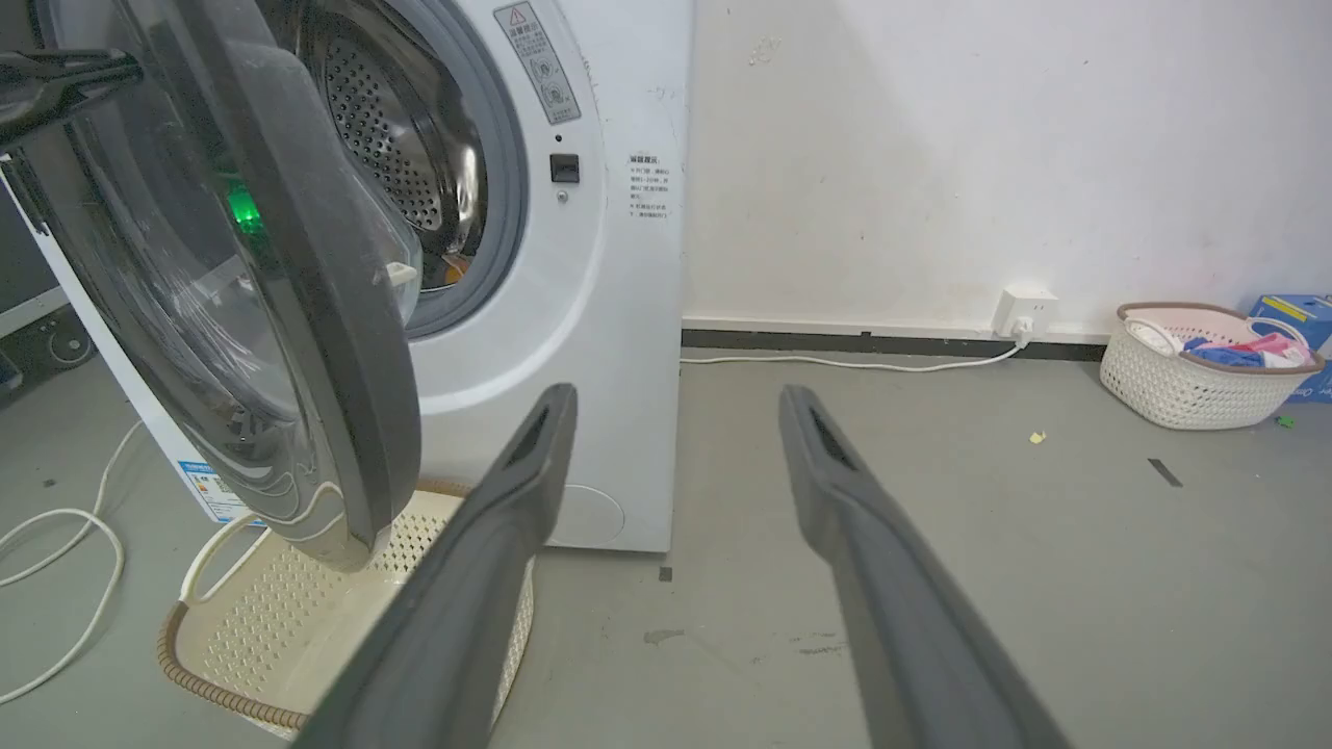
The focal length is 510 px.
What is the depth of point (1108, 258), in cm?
93.4
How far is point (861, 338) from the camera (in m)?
1.039
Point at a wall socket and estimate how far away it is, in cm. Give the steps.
Pixel: (1024, 300)
Edge pixels: (998, 304), (1049, 321)
Size in the image = √((1049 - 998)² + (321 - 304)²) = 54 px
True size ≈ 10.5 cm
Distance = focal length · true size / size in the image = 510 · 10.5 / 54 = 99.2 cm
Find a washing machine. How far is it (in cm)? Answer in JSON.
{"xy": [479, 272], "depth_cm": 44.9}
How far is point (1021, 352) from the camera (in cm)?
106.2
